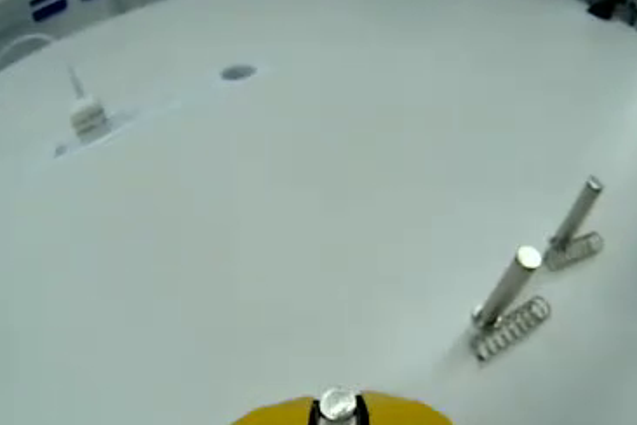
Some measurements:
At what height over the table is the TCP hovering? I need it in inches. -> 1.9
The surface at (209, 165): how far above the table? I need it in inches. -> 0.0
